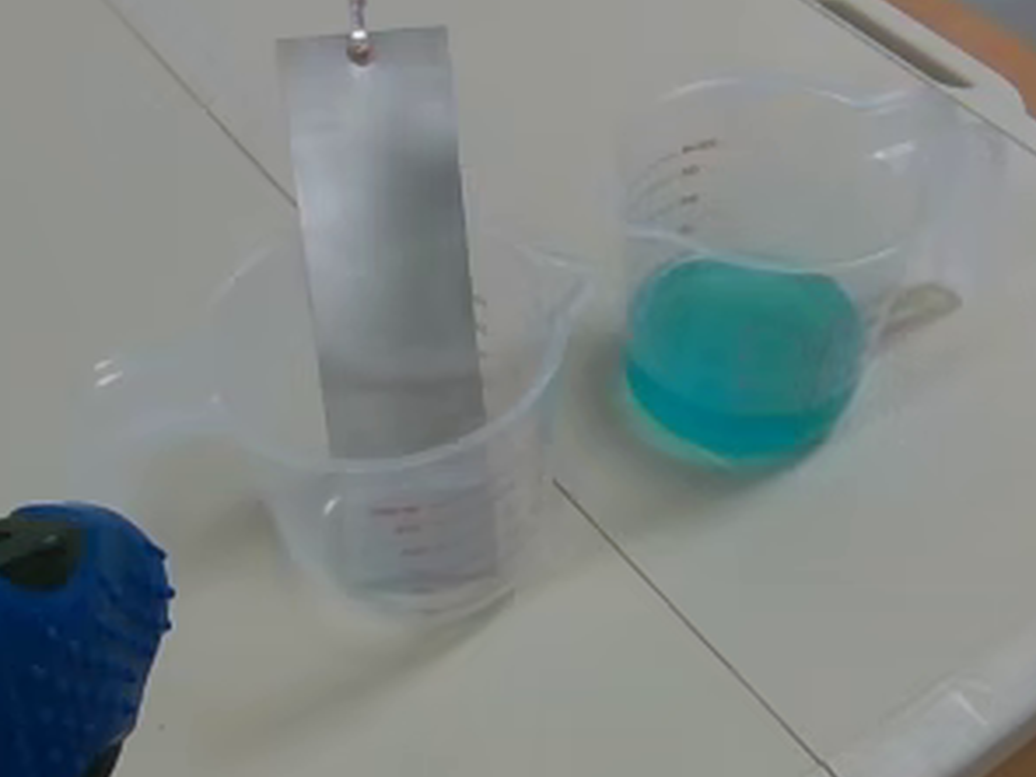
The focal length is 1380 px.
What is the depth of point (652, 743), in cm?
37.0
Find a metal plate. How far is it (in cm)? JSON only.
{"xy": [390, 292], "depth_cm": 37.2}
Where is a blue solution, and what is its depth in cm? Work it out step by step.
Pixel: (743, 355)
Edges: (626, 348), (854, 383)
Apparent size = sqrt((854 - 626)^2 + (383 - 348)^2) = 231 px
Physical size ≈ 7.2 cm
Distance from the camera = focal length * physical size / apparent size = 1380 * 7.2 / 231 = 43.0 cm
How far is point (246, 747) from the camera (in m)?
0.365
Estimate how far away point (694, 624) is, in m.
0.395
